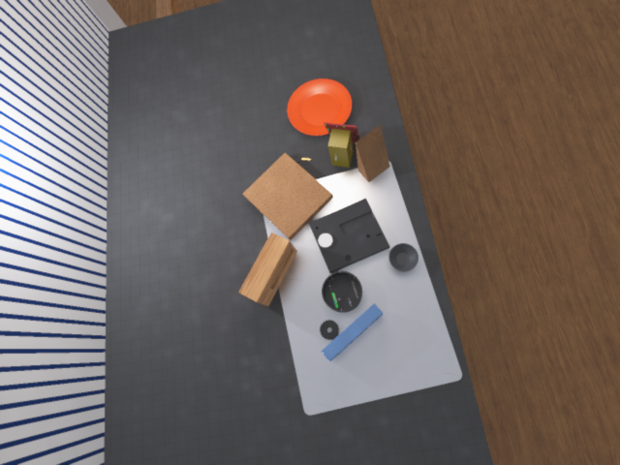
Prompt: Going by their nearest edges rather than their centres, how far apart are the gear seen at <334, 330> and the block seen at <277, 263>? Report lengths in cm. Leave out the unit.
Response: 16

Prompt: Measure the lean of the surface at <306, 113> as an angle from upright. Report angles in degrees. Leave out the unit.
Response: 88

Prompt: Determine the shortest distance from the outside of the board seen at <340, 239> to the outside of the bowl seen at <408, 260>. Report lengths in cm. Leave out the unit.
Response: 1

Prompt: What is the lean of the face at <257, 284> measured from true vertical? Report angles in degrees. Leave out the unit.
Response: 90

